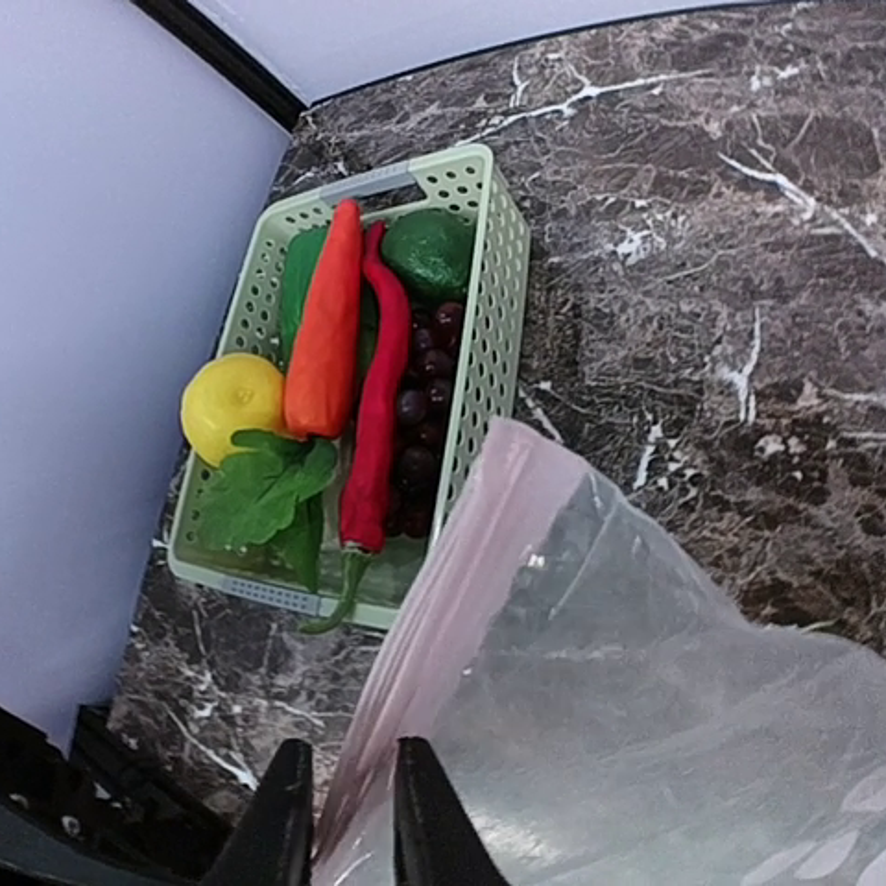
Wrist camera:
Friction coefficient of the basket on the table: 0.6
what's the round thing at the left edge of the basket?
It's a yellow lemon, or a fake one that looks like it.
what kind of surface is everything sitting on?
Dark marble-patterned surface with white veins
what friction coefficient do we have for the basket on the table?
The basket's friction coefficient on the table is 0.6.
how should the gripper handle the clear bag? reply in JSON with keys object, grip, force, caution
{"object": "clear plastic bag", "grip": "pinch the folded pink edge", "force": "light but firm", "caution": "move slowly so the film doesn't snag or tear"}
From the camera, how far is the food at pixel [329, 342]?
37.8 centimetres
